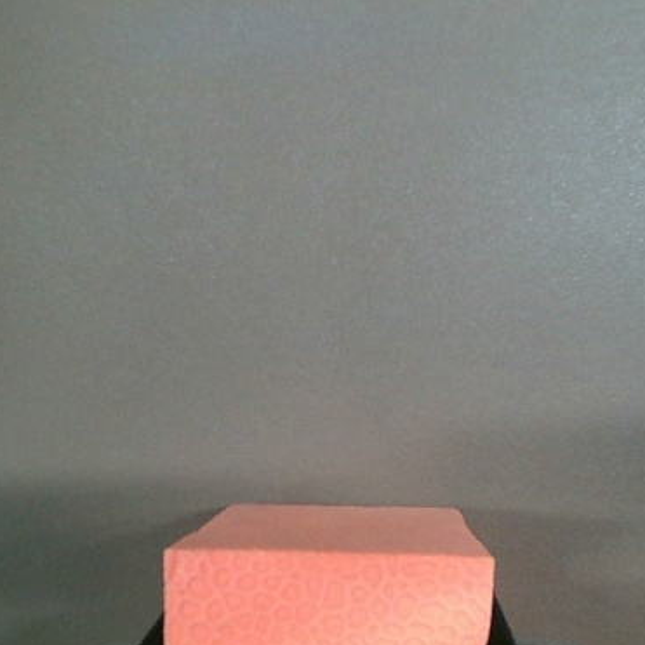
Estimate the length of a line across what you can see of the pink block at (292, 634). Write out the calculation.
Real size ≈ 5.8 cm
Edge pixels: (164, 634), (487, 634)
Apparent size = 487 - 164 = 323 px
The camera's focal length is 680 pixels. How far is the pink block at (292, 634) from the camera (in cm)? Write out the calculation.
Depth = focal length * real size / apparent size = 680 * 5.8 / 323 = 12.2 cm
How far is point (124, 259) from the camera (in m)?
0.186
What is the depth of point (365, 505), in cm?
18.6
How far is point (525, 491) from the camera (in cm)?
18.6
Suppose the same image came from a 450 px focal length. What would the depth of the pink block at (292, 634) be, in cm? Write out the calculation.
Depth = focal length * real size / apparent size = 450 * 5.8 / 323 = 8.1 cm
